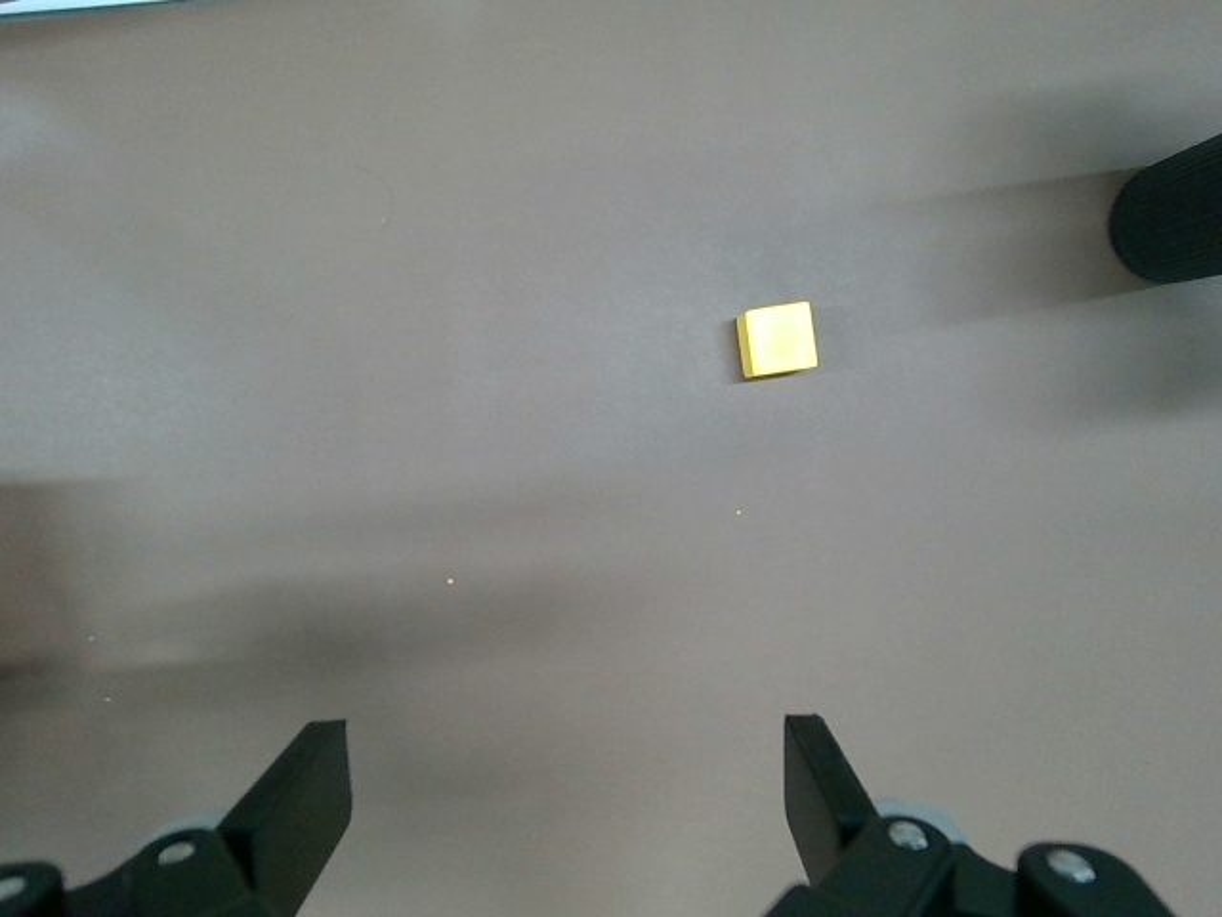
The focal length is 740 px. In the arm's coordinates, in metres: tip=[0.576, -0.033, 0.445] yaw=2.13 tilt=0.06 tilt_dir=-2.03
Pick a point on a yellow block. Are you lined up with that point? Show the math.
Yellow block: at (778, 339)
Spot straight below the gripper: (614, 498)
Offset right in the picture ≈ 0.125 m
Offset up in the picture ≈ 0.123 m
Picture right, in the arm's axes = (cos(yaw), sin(yaw)) = (cos(2.13), sin(2.13)) = (-0.531, 0.848)
Picture up, in the arm's axes = (-sin(yaw), cos(yaw)) = (-0.848, -0.531)
Move = offset right · picture right + offset up · picture up = 0.125 · (-0.531, 0.848) + 0.123 · (-0.848, -0.531) = (-0.171, 0.041) m
New position = tip + move = (0.576, -0.033) + (-0.171, 0.041) = (0.405, 0.008) m
Distance to move = √((-0.171)² + 0.041²) = 0.176 m
Lined up (within 0.02 m)? 0.176 ≥ 0.02, so no
